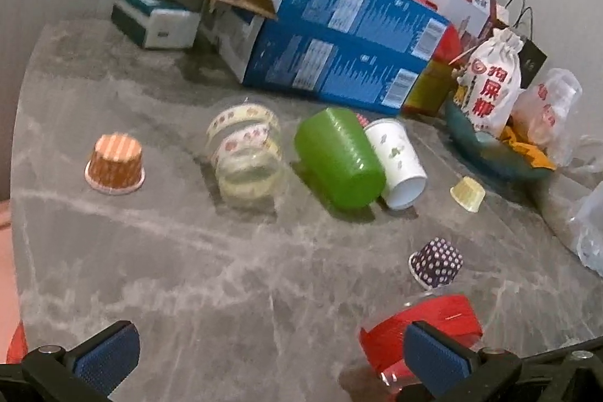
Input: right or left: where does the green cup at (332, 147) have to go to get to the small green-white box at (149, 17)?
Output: left
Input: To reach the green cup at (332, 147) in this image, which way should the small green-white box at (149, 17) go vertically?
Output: down
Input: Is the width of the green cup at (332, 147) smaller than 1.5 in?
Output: no
